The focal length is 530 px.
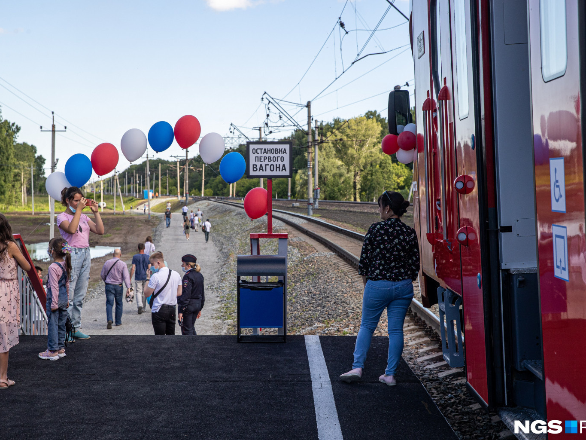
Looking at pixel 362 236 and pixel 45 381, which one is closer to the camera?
pixel 45 381

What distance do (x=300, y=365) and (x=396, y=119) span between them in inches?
118

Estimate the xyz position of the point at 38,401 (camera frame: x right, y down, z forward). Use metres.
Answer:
(-2.14, 1.53, 4.41)

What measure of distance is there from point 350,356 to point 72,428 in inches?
115

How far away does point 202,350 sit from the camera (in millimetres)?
5993

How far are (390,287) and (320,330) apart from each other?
488 centimetres

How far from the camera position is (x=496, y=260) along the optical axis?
11.0 feet

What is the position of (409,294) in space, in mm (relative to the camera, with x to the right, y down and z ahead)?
(1075, 683, 4914)

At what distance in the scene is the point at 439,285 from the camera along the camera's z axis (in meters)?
5.39

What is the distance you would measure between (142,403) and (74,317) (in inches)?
94.1

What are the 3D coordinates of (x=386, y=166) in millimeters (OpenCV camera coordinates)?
(12960, -7408, 73833)

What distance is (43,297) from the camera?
23.4 feet

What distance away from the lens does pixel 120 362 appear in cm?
550

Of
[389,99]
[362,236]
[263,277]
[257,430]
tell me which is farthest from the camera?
[362,236]

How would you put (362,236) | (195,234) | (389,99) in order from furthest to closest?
(195,234), (362,236), (389,99)

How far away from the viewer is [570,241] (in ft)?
7.19

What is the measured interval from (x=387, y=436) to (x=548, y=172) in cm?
235

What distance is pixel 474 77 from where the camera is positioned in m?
3.41

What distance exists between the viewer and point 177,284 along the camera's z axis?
8.81 meters

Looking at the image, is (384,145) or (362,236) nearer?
(384,145)

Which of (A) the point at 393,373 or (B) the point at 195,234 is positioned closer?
(A) the point at 393,373

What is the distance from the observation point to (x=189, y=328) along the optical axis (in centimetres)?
858

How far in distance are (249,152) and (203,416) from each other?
3.90 meters
